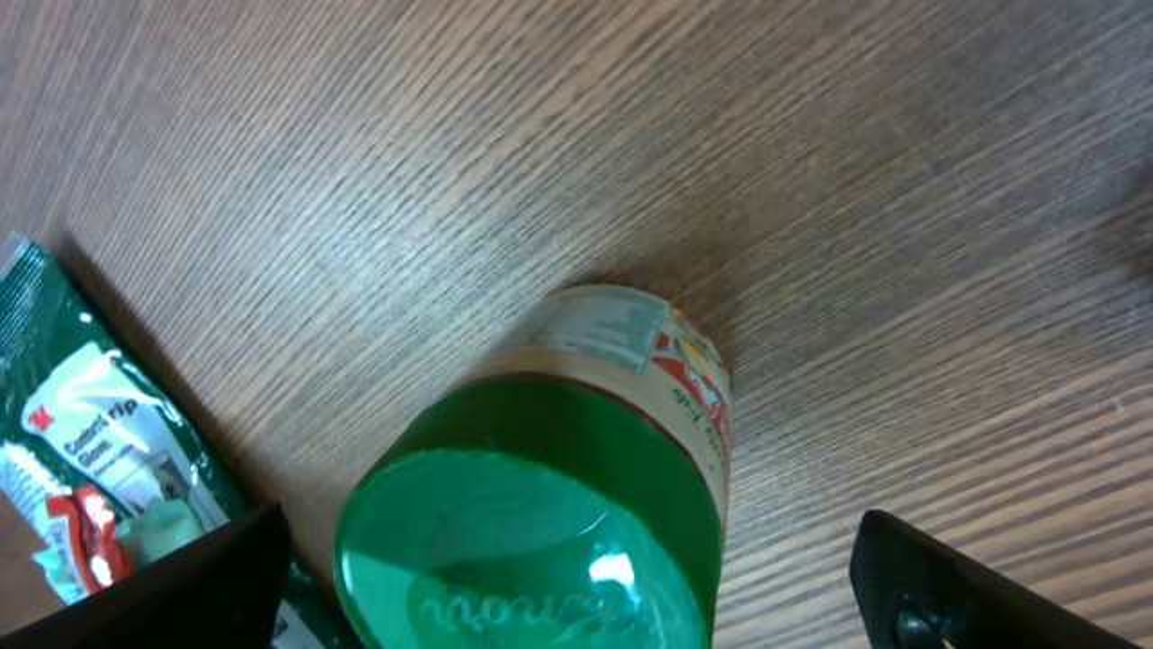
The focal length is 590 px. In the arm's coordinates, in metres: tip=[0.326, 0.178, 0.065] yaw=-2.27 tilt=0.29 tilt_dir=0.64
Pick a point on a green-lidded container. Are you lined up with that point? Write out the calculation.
Green-lidded container: at (530, 532)
Where the gripper would land: (569, 538)
Gap right in the picture ≈ -0.004 m
Gap up in the picture ≈ 0.007 m
Picture right, in the arm's axes = (cos(yaw), sin(yaw)) = (cos(-2.27), sin(-2.27)) = (-0.644, -0.765)
Picture up, in the arm's axes = (-sin(yaw), cos(yaw)) = (0.765, -0.644)
Move = gap right × picture right + gap up × picture up = -0.004 × (-0.644, -0.765) + 0.007 × (0.765, -0.644) = (0.008, -0.001) m
Target = tip + move = (0.326, 0.178) + (0.008, -0.001) = (0.334, 0.177) m
Distance to move = √(0.008² + (-0.001)²) = 0.008 m
Lined up (within 0.02 m)? 0.008 < 0.02, so yes
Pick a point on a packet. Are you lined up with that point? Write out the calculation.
Packet: at (105, 457)
Where the gripper would land: (569, 538)
Gap right in the picture ≈ -0.211 m
Gap up in the picture ≈ -0.064 m (as if seen from straight overhead; perspective puts the point's pixel above the landing spot)
Picture right, in the arm's axes = (cos(yaw), sin(yaw)) = (cos(-2.27), sin(-2.27)) = (-0.644, -0.765)
Picture up, in the arm's axes = (-sin(yaw), cos(yaw)) = (0.765, -0.644)
Move = gap right × picture right + gap up × picture up = -0.211 × (-0.644, -0.765) + (-0.064) × (0.765, -0.644) = (0.087, 0.203) m
Target = tip + move = (0.326, 0.178) + (0.087, 0.203) = (0.413, 0.381) m
Distance to move = √(0.087² + 0.203²) = 0.221 m
Lined up (within 0.02 m)? 0.221 ≥ 0.02, so no
